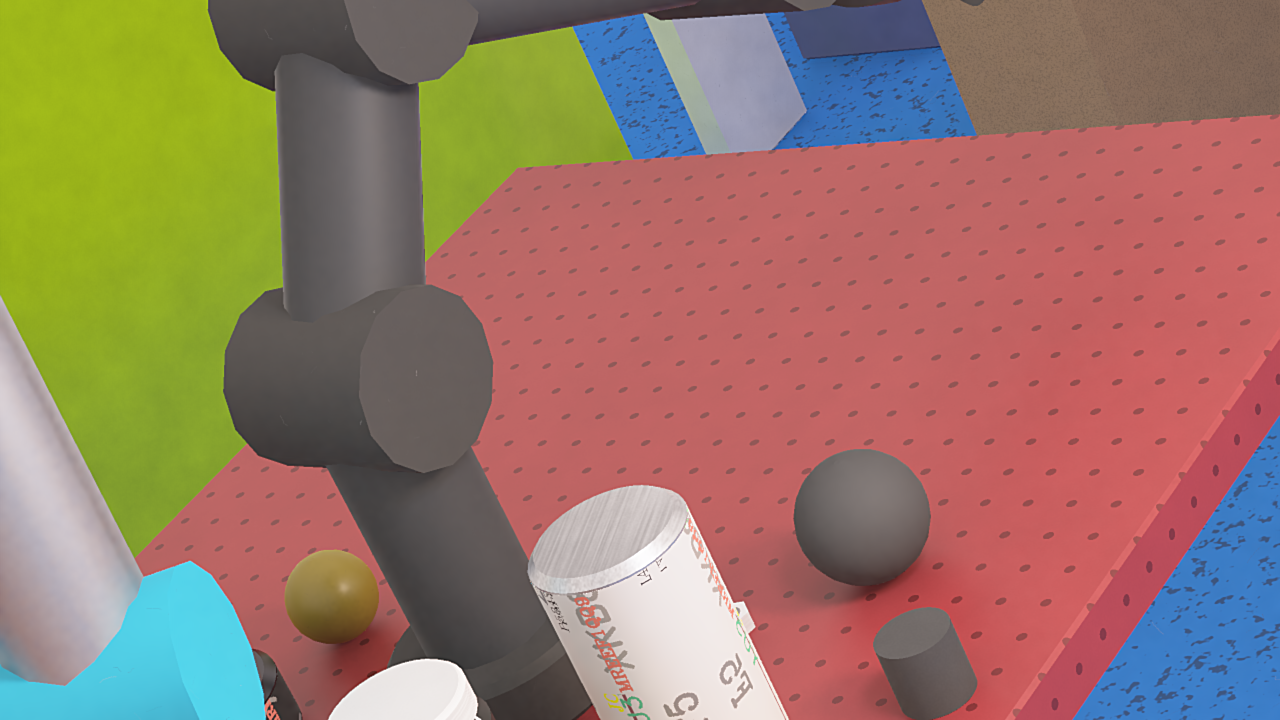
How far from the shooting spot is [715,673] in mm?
1355

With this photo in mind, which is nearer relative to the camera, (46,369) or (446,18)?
(446,18)

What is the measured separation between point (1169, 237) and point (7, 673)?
0.602 meters

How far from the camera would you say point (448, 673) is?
4.422 ft

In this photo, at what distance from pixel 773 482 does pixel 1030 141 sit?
0.925ft

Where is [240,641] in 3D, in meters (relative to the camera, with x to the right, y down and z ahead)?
(-0.152, 0.107, 1.354)

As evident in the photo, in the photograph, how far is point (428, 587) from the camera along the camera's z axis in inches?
57.72

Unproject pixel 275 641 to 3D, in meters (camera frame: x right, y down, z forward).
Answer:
(-0.169, 0.130, 1.649)

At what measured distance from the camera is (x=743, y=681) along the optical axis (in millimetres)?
1366

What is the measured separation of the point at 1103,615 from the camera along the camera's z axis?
1413 millimetres

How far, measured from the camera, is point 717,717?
1359 mm

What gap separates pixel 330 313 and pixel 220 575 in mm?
339

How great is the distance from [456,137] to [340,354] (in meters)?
1.952

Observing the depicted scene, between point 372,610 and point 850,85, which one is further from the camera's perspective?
point 850,85

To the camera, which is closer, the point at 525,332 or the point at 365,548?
the point at 365,548

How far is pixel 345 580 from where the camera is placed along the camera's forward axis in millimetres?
1599

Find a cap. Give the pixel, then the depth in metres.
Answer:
[925, 663], 1.370 metres

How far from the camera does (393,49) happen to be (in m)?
1.407
